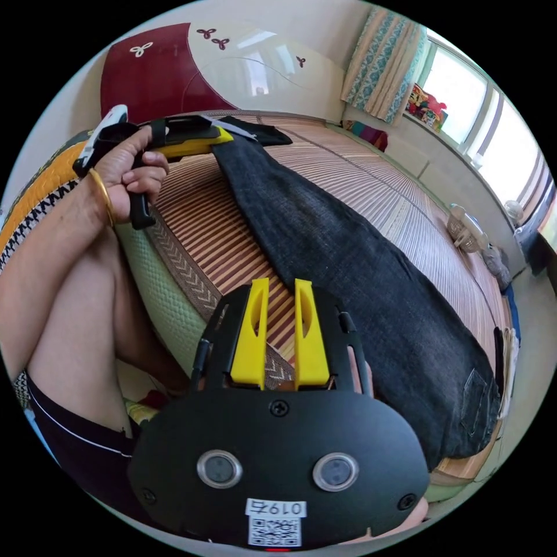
### Of the two, the spot at pixel (286,361) and the spot at pixel (296,244), which one is farther back? Format: JSON
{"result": "spot at pixel (296,244)"}

### The spot at pixel (296,244) from the spot at pixel (265,253), distance? Give it in centimeters. Round it. Format: JSON
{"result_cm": 6}

### What is the Euclidean distance between the spot at pixel (391,195) and the spot at pixel (272,197)? Give it in centimeters. Round it. Format: JSON
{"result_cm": 61}

### Which is farther from the spot the photo was taken from, the spot at pixel (391,195) or the spot at pixel (265,253)? Format: JSON
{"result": "spot at pixel (391,195)"}

### Which of the spot at pixel (181,281) and the spot at pixel (272,197) is at the greater distance from the camera? Format: JSON
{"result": "spot at pixel (272,197)"}

